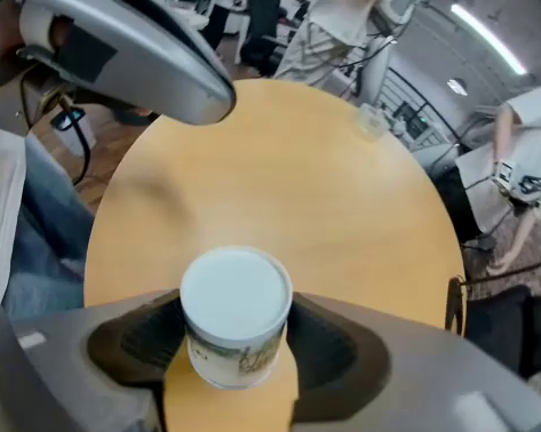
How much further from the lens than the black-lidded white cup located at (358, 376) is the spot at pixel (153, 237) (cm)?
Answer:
Not in frame
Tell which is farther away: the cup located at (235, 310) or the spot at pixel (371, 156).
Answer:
spot at pixel (371, 156)
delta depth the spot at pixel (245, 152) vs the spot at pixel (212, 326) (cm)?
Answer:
19.1
